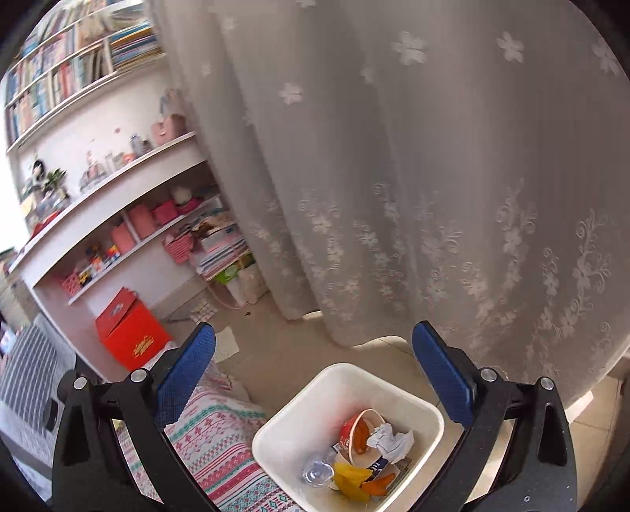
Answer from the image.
Of point (365, 262) and point (394, 157), the one farther from the camera is point (365, 262).
Of point (295, 310) and point (510, 201), the one farther from the camera is point (295, 310).
Of point (208, 207) and point (113, 310), the one farther from the camera is point (208, 207).
Relative to the camera, point (252, 260) sits at a depth of 96.7cm.
Going straight from point (252, 260) to point (510, 201) covers 90.1cm.
